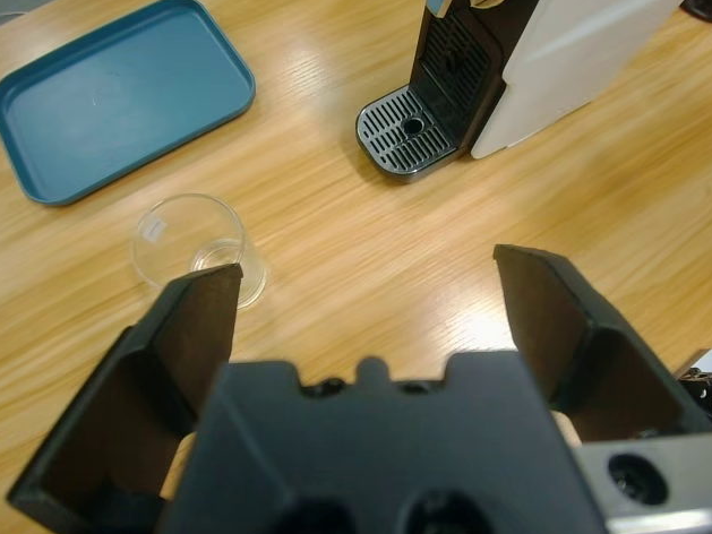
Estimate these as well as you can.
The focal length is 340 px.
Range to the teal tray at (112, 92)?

13.9 inches.

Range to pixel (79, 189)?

12.3 inches.

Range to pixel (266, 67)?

14.6 inches.

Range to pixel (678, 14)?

16.7 inches.

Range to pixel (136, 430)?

2.8 inches.

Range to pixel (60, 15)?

15.0 inches.

